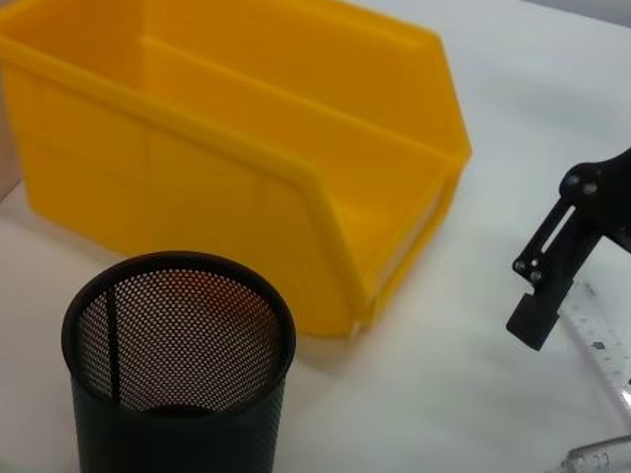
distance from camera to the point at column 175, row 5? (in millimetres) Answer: Approximately 516mm
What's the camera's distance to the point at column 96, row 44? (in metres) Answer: Approximately 0.495m
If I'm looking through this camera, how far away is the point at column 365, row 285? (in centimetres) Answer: Approximately 40.0cm
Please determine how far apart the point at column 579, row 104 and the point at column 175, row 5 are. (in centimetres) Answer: Approximately 31.1cm
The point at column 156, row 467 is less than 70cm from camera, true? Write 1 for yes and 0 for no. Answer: 1
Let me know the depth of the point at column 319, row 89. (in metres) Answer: Approximately 0.504m
